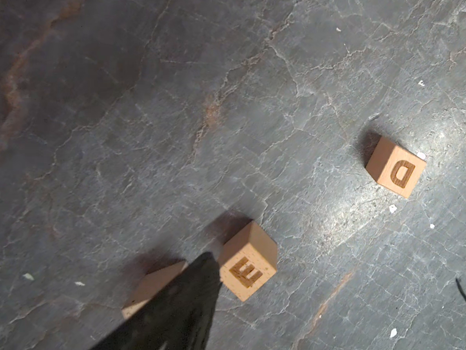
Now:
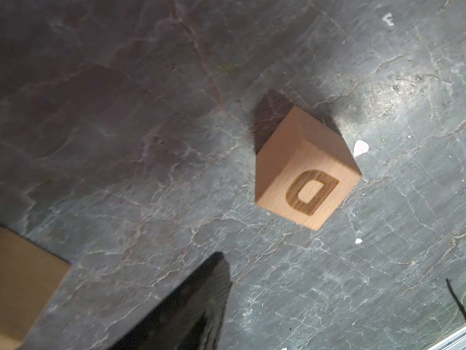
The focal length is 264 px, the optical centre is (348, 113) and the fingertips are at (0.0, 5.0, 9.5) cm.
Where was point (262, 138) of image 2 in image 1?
[367, 157]
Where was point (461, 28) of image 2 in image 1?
[461, 79]
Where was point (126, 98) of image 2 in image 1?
[308, 144]
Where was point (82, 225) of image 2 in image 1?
[284, 218]
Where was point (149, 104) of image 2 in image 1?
[317, 146]
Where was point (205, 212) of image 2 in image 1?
[341, 206]
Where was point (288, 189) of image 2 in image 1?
[390, 173]
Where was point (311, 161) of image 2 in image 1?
[400, 156]
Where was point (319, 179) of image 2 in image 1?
[405, 165]
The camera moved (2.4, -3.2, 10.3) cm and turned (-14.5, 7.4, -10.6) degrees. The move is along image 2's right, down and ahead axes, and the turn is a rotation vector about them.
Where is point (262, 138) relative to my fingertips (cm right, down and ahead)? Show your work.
Match in image 1: (367, 157)
Lens distortion: small
Corrected for the turn = (367, 157) rotated by (14.5, -7.4, 10.6) degrees = (331, 90)
Parallax in x = 331 - 262 = 69 px
Pixels from centre = 331 - 348 = -17 px
Depth = (focal length · move right - pixels from centre · move ahead) / parallax = (264 · 2.4 - (-17) · 10.3) / 69 = (633.6 - (-175.1)) / 69 = 808.7 / 69 = 11.7 cm
Right of the camera = (x - centre x) · depth / focal length = (262 - 348) · 11.7 / 264 = -3.8 cm
Down from the camera = (y - centre y) · depth / focal length = (138 - 113) · 11.7 / 264 = 1.1 cm
Offset = (right, down, depth) - fingertips = (-3.8, 1.1, 11.7) - (0.0, 5.0, 9.5) = (-3.8, -3.9, 2.2) cm
Would closing now pinch that exact spot? no
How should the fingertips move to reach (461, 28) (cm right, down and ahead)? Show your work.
Match in image 1: (461, 79)
Lens distortion: small, but non-square pixels can throw off triangulation
Estimated depth ≈ 12.4 cm
Right of the camera ≈ 5.3 cm
Down from the camera ≈ -3.7 cm
Offset = (right, down, depth) - fingertips = (5.3, -3.7, 12.4) - (0.0, 5.0, 9.5) = (5.3, -8.7, 2.9) cm
Would closing now pinch that exact spot? no
